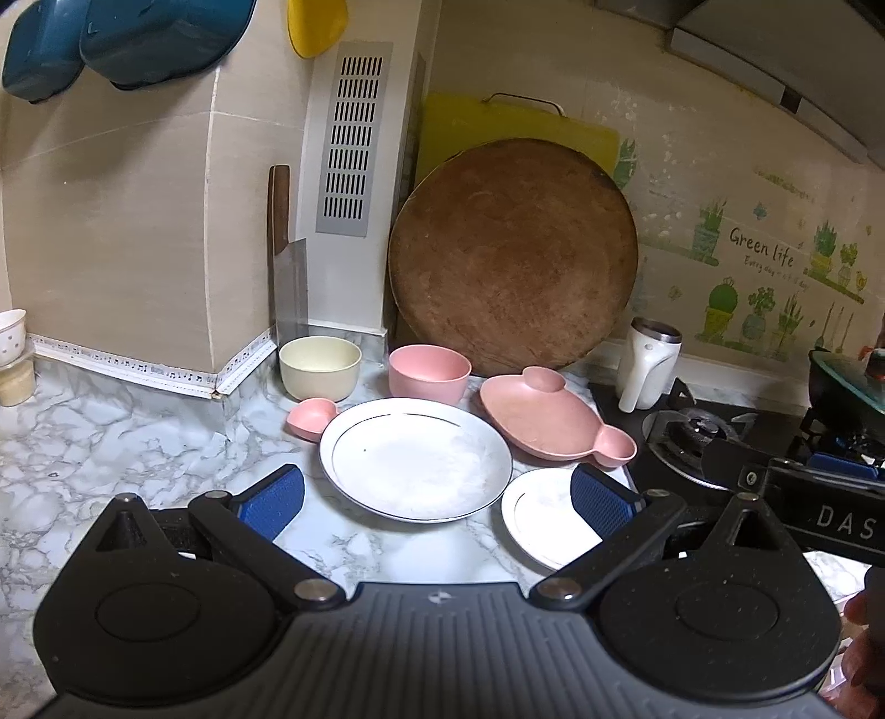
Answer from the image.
- Looking through the camera, how would the pink bear-shaped plate near (x=532, y=408) have to move, left/right, up/down and forward/back, to end up at the pink bowl near (x=431, y=363)? No need to be exact.
- Left by 15 centimetres; up by 7 centimetres; forward by 2 centimetres
- Toward the pink bowl near (x=431, y=363), how far does the white plate near (x=410, y=460) need to go in each camera direction: left/right, up/down, forward/back? No need to be exact.
- Right by 2 centimetres; up by 11 centimetres; forward by 16 centimetres
- Is the white plate near (x=410, y=460) too wide to grasp if the fingers open to 10 centimetres?
- Yes
